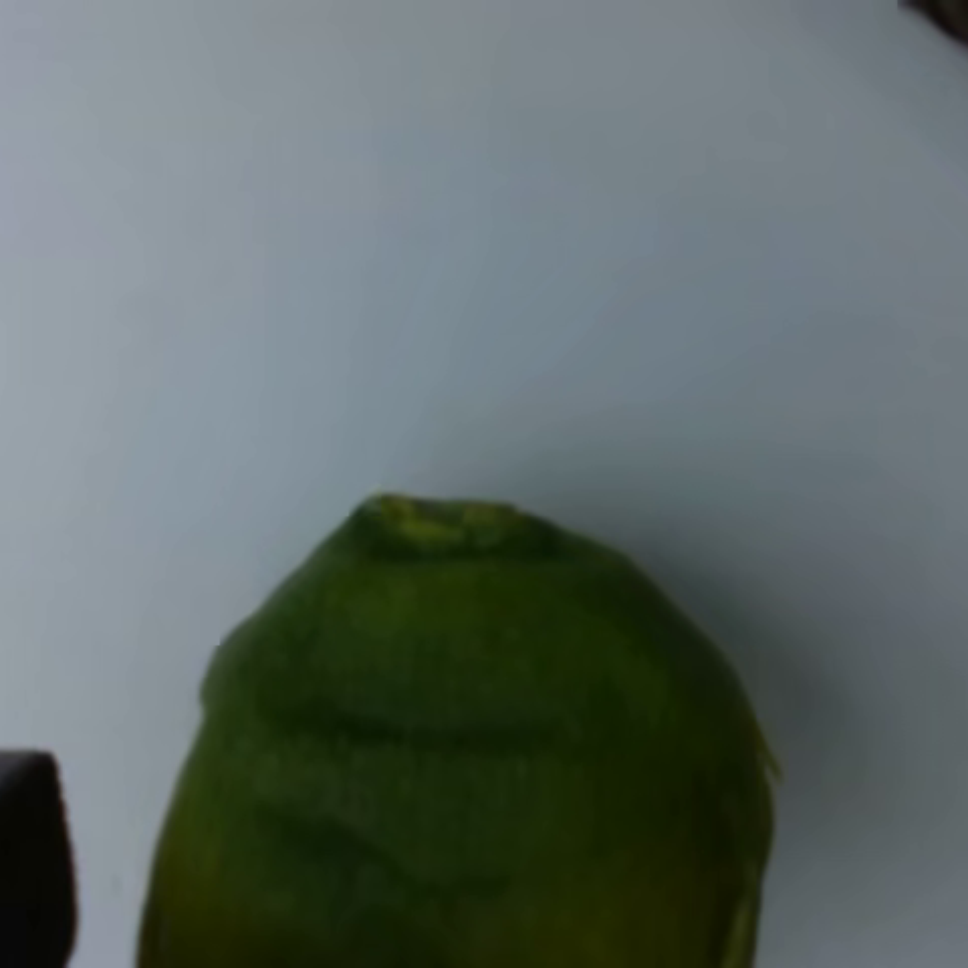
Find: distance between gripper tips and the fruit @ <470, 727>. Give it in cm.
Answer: It's 1.9 centimeters.
